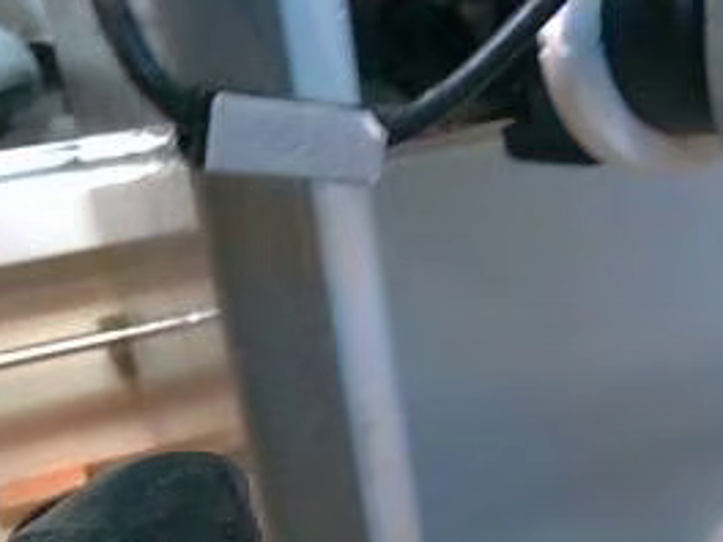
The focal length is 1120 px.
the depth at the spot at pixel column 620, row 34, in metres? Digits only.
0.209
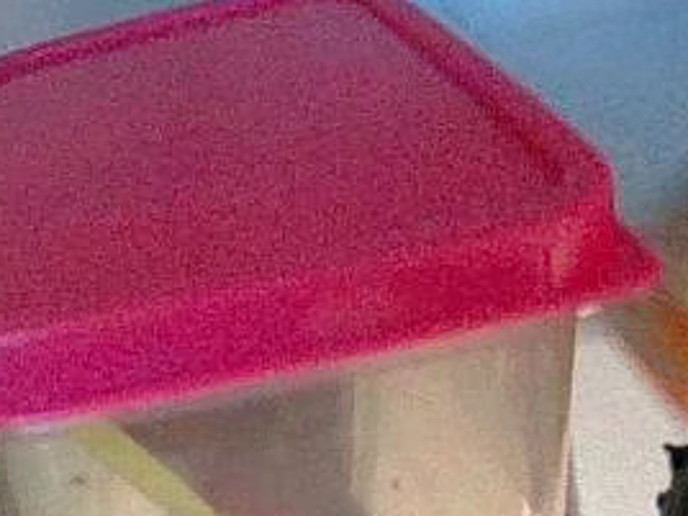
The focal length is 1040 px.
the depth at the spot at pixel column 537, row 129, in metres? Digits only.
0.103
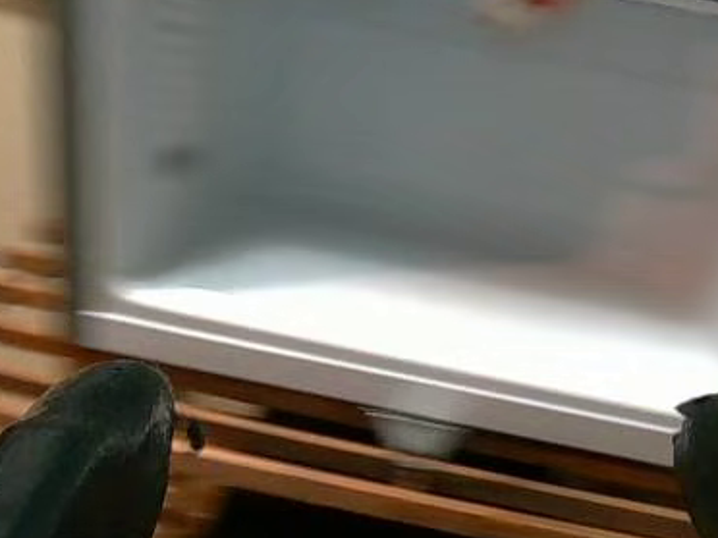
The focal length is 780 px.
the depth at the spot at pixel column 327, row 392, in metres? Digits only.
0.414
